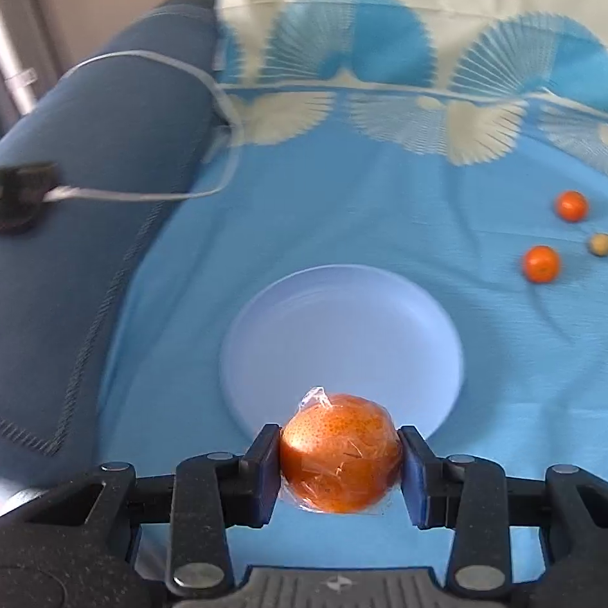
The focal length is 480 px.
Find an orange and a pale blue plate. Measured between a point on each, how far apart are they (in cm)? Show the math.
Orange: pixel (340, 447), depth ≈ 12.2 cm
Pale blue plate: pixel (361, 330), depth ≈ 43.5 cm
Difference in the image plane ≈ 3.0 cm
Depth difference = 43.5 − 12.2 = 31.3 cm
Total distance = √(difference in the image plane² + depth difference²) = √(3.0² + 31.3²) = 31.4 cm
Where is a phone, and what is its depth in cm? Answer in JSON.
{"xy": [0, 200], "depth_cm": 32.0}
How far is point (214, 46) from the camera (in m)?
0.608
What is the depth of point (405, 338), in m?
0.427
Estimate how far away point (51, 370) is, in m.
0.336
